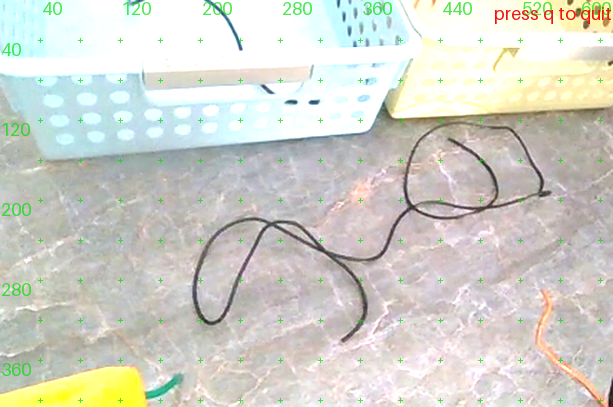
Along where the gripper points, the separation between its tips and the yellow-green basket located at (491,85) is 0.289 meters.
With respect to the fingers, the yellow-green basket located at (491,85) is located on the right.
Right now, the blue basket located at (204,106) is 0.231 meters from the gripper tips.
